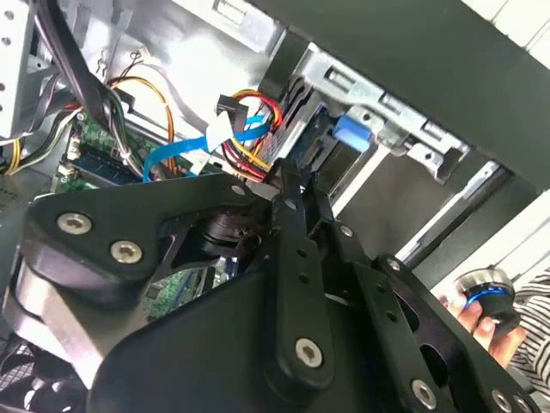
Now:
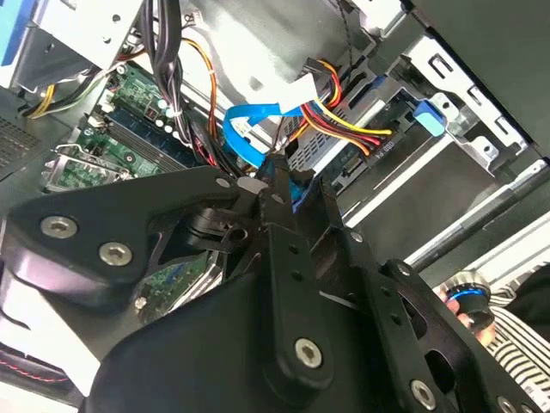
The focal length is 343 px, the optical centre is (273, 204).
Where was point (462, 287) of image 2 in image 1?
[481, 287]
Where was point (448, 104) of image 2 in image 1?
[368, 116]
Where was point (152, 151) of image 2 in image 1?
hidden
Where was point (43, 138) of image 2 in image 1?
[22, 191]
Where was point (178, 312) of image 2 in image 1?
on the gripper
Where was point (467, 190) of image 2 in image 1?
[427, 200]
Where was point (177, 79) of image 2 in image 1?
[118, 121]
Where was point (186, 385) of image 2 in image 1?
on the gripper
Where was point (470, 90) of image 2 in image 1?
[382, 100]
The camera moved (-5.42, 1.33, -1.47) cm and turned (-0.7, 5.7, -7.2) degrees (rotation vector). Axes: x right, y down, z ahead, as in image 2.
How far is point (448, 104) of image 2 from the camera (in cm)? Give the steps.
In image 1: (368, 116)
Lens distortion: small
Without the rotation = (368, 116) rotated by (0.7, -5.7, 7.2) degrees = (343, 124)
Shift in x = 343 - 448 = -105 px
Pixels from centre = 343 - 273 = 70 px
Depth = (focal length * move right - pixels from centre * move ahead) / shift = (343 * (-5.42) - 70 * (-1.47)) / (-105) = (-1859.06 - (-102.9)) / (-105) = -1756.16 / (-105) = 16.7 cm
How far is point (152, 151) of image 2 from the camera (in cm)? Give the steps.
In image 1: hidden, so can't triangulate
Depth by eye ~ 30.8 cm
